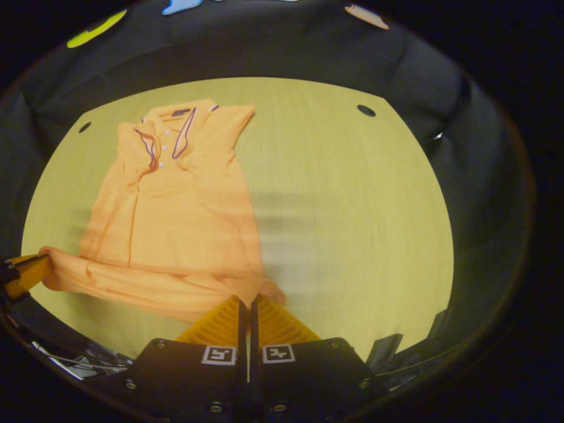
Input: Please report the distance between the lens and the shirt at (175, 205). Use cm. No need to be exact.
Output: about 24 cm
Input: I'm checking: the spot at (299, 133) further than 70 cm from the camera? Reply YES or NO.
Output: NO
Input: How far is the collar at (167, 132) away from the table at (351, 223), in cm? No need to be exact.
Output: about 39 cm
